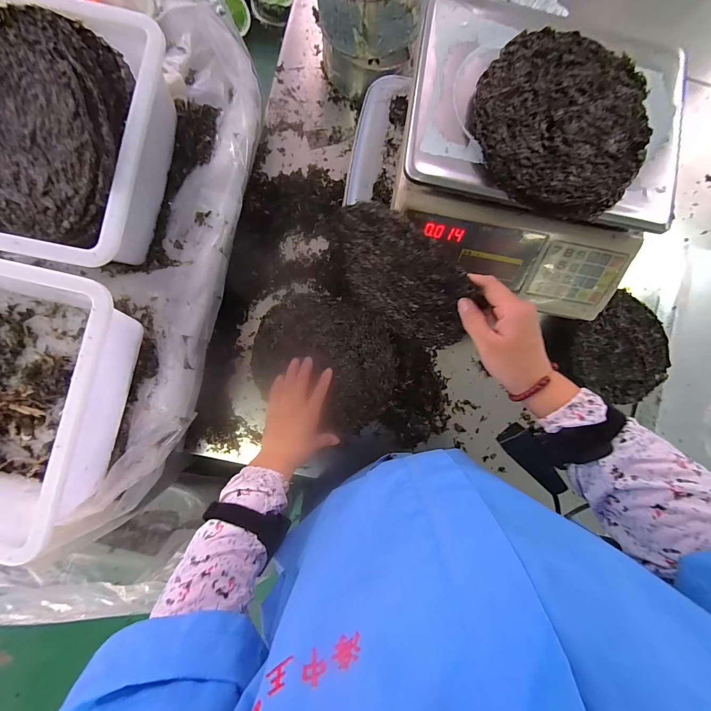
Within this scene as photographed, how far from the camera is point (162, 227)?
459 millimetres

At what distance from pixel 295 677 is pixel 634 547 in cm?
29.5

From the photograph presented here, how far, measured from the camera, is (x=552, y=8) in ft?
2.370

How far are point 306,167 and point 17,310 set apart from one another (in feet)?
1.709

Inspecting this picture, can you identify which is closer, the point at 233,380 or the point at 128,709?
the point at 128,709

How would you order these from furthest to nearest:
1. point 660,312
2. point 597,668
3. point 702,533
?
point 660,312 → point 702,533 → point 597,668

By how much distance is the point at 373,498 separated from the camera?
28.0 centimetres

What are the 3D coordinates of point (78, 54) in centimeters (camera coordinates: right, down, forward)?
(-30.3, -33.0, 36.2)

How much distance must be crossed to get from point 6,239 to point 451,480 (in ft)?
1.644

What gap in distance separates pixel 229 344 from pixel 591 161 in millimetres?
597

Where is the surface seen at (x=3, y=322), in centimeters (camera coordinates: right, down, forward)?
(-46.2, -4.3, 43.3)

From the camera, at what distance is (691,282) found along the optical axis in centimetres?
73.4

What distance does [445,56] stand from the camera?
0.371 m

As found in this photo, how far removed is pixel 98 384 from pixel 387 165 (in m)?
0.475

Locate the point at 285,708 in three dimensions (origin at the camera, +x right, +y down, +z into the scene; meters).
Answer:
(-0.034, 0.172, 0.161)

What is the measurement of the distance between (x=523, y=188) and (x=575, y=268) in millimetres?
160

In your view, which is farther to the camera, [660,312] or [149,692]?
[660,312]

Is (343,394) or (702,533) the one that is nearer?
(702,533)

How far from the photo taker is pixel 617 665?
6.00 inches

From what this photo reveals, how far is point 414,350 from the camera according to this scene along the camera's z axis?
65.0cm

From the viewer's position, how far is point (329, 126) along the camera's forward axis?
66.3 centimetres

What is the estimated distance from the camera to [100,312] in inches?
12.94

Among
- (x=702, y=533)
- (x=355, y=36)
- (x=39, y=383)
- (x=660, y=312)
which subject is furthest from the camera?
(x=660, y=312)
